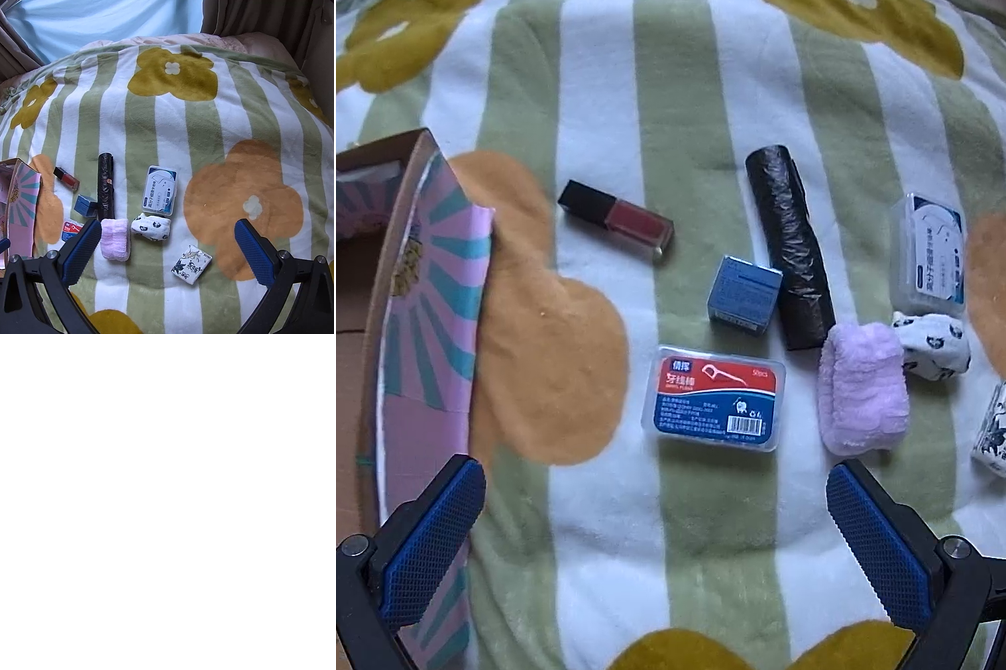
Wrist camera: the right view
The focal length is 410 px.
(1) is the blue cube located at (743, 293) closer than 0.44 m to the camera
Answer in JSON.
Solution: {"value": true}
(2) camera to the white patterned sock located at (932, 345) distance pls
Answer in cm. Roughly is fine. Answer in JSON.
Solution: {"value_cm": 23}
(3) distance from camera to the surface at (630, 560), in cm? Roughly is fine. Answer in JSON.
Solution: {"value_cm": 23}
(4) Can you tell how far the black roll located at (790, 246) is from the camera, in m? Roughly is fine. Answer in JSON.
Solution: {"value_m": 0.25}
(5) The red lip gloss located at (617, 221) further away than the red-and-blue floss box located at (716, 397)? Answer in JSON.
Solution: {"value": true}
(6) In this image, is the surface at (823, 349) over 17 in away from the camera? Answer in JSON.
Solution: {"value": false}
